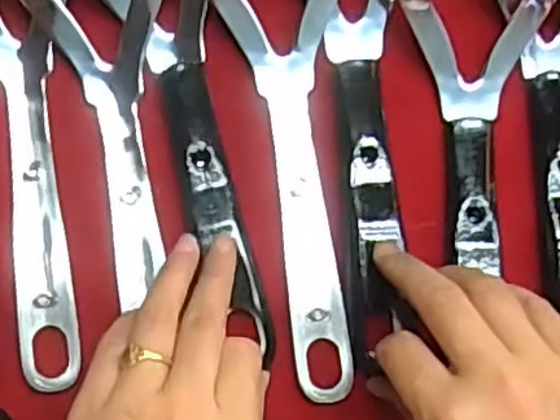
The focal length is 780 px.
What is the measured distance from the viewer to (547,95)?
1.294 ft

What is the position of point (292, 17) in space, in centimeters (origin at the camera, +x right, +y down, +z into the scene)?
(0.6, -9.3, 38.3)

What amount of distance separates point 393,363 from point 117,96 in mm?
181

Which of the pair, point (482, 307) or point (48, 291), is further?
point (48, 291)

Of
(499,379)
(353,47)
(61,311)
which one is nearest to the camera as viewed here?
(499,379)

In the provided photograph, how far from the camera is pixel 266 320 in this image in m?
0.361

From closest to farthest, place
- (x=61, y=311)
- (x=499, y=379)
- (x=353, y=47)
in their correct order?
(x=499, y=379)
(x=61, y=311)
(x=353, y=47)

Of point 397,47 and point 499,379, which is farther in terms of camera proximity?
point 397,47

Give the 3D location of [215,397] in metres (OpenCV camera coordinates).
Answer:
(-0.025, 0.072, 0.293)

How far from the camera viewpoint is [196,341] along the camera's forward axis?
30.7 centimetres

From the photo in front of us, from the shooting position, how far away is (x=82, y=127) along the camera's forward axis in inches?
14.63

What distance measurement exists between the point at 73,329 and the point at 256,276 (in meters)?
0.087

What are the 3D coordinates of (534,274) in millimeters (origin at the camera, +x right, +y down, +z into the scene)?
(122, 31, 375)

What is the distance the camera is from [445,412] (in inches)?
11.05

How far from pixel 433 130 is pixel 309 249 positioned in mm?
87

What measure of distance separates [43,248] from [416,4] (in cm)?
21.2

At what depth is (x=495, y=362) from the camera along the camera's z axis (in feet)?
0.945

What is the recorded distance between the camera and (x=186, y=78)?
0.377 m

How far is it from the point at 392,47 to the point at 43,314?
21.0 centimetres

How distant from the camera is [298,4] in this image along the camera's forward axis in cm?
38.3

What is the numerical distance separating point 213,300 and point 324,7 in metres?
0.156

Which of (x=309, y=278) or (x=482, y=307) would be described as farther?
(x=309, y=278)

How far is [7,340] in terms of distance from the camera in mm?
345
